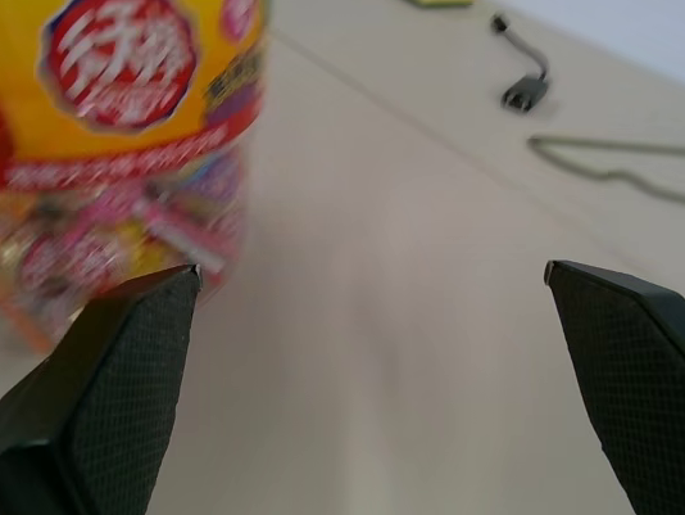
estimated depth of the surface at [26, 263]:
14.6 cm
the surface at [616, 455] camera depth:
7.7 cm
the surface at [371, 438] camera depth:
16.7 cm
